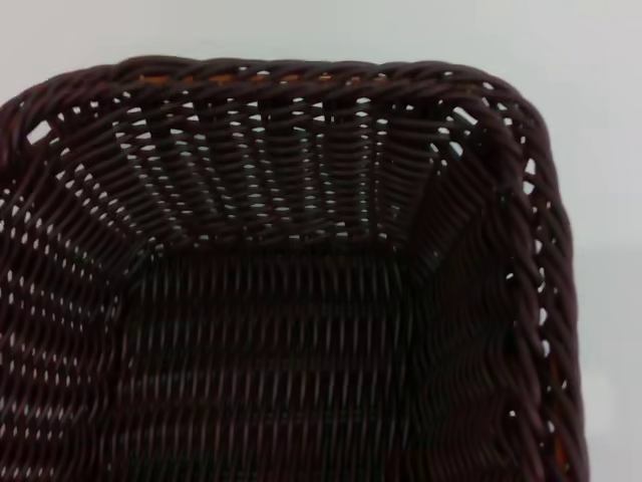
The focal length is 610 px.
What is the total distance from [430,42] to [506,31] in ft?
0.160

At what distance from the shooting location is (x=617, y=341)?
318 mm

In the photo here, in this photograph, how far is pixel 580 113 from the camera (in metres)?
0.367

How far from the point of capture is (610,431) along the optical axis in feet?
0.992

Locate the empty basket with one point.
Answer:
(302, 75)

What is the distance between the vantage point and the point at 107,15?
40.1 cm

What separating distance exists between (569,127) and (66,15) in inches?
12.88

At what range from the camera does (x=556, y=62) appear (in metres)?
0.381

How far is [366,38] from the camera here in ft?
1.281

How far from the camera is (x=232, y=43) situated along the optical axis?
39.0 cm

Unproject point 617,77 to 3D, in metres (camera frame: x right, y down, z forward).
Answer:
(0.177, -0.101, 0.375)

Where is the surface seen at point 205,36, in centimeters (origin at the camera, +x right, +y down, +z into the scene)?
(-7.9, -13.2, 39.2)

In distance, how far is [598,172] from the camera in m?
0.353

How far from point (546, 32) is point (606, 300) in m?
0.177
